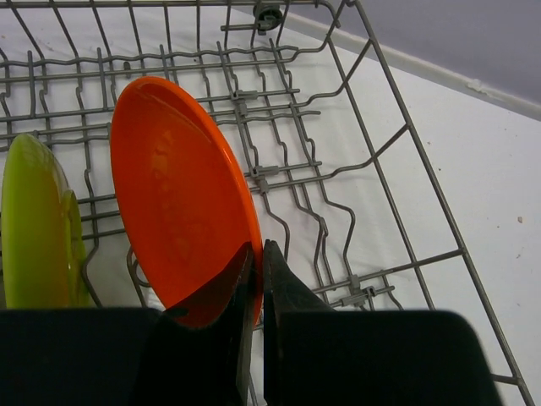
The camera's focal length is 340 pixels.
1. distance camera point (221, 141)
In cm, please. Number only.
13.0
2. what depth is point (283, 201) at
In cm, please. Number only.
30.9
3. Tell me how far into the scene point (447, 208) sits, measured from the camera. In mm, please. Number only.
235
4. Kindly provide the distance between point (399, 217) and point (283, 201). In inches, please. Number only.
4.1
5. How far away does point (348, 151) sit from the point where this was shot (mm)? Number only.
343
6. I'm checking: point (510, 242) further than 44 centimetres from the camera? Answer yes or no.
no
